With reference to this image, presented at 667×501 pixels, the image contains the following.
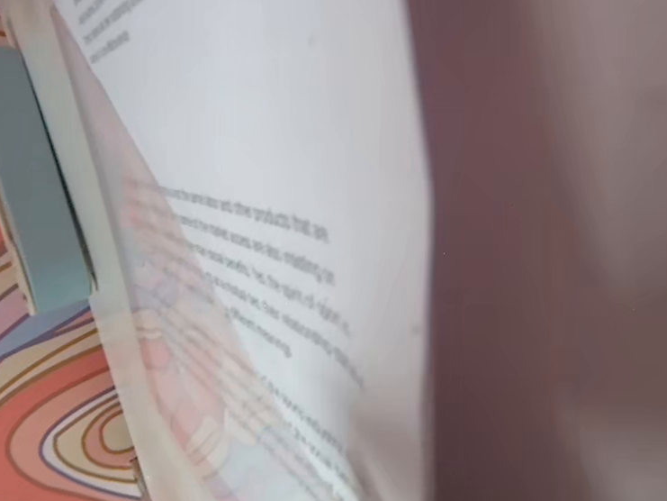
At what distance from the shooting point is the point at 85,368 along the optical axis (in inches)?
20.99

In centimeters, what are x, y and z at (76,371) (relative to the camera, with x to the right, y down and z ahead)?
(-22.8, 10.0, 52.9)

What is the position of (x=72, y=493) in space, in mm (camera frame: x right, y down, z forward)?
(-237, 205, 540)

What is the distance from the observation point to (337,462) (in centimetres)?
10.1

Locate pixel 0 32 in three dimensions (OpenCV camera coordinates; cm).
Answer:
(-26.2, -16.0, 46.9)

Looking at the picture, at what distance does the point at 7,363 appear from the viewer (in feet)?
1.65

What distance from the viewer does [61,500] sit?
0.54 meters

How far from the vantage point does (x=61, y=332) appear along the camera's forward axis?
0.52 metres

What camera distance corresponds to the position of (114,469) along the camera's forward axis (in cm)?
55.7

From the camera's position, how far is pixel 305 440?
0.11 meters

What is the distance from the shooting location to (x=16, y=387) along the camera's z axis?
0.51 m

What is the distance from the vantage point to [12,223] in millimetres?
351
